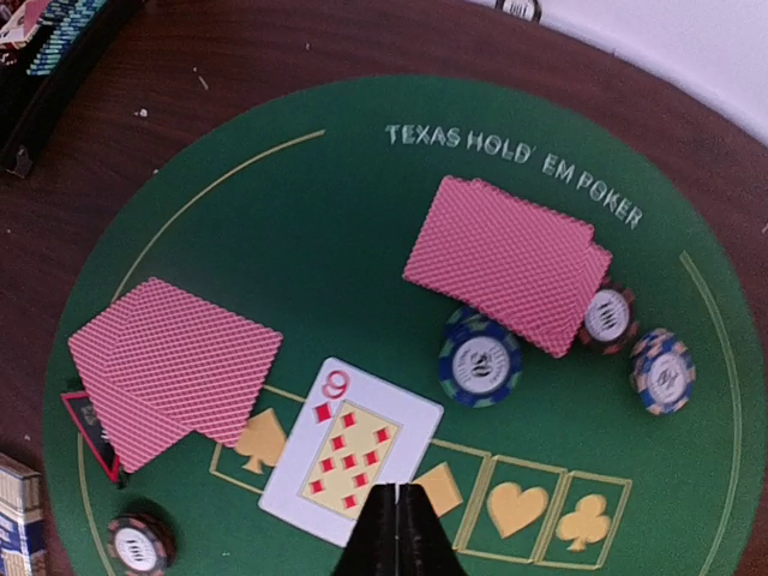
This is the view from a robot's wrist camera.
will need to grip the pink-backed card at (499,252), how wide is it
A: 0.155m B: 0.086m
B
